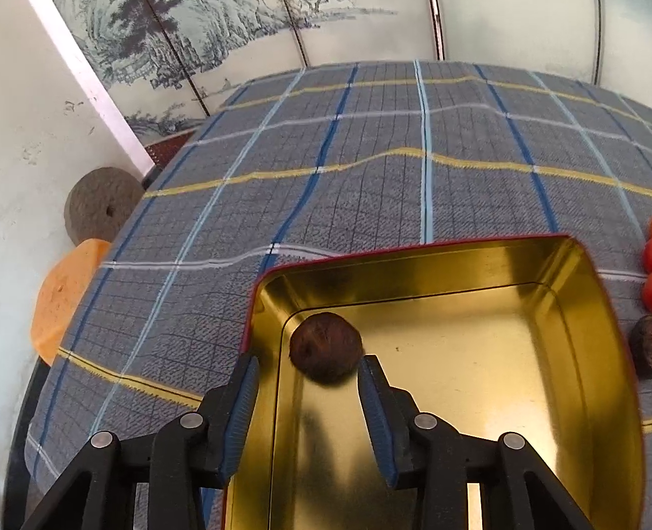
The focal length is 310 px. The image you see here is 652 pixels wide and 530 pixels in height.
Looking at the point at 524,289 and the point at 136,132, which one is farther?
the point at 136,132

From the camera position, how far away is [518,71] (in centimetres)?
36.5

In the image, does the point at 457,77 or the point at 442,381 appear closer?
the point at 442,381

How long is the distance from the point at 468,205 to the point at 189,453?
0.746 feet

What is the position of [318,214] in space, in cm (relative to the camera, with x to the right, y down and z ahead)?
(-0.6, -3.7, 22.5)

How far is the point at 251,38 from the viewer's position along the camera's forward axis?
858 mm

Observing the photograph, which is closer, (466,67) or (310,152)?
(310,152)

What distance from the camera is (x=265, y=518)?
0.372ft

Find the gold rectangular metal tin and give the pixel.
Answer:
(605, 343)

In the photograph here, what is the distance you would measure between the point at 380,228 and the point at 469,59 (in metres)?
0.760

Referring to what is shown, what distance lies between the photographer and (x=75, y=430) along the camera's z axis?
0.160m

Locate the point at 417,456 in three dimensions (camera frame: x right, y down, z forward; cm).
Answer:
(2.5, 4.9, 6.6)

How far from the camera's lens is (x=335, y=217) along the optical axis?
0.221 m

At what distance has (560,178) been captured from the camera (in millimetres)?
209

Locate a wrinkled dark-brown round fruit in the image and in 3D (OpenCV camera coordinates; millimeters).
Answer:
(326,346), at (0, 40, 149)

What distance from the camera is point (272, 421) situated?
0.483 feet

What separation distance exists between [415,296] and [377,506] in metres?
0.118

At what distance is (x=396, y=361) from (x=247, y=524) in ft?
0.373

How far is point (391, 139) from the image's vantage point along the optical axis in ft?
0.931
